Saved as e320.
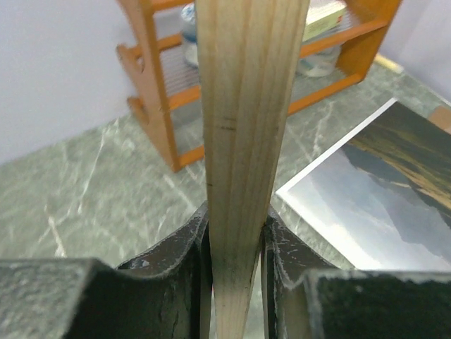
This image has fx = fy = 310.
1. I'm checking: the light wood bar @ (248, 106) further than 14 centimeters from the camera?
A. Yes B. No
B.
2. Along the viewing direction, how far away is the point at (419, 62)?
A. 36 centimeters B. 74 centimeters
B.
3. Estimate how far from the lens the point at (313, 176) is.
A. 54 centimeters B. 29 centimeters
A.
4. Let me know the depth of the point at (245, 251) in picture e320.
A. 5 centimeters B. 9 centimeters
B.
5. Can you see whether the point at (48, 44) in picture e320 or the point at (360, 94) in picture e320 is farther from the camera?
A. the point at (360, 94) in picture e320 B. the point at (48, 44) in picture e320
A.
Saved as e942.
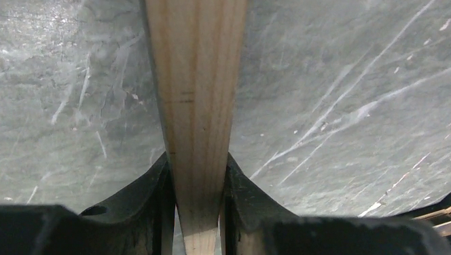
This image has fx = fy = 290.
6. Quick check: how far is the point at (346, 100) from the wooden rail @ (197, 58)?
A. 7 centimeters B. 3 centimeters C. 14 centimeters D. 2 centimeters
C.
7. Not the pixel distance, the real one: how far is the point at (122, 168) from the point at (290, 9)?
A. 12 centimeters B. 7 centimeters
A.
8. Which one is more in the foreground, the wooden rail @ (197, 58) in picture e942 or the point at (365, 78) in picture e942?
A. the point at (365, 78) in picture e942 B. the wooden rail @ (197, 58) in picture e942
B.
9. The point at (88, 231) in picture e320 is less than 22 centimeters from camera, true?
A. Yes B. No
B.
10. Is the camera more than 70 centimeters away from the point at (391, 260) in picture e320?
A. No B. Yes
A.
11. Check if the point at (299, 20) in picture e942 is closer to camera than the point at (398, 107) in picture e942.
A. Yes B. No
A.
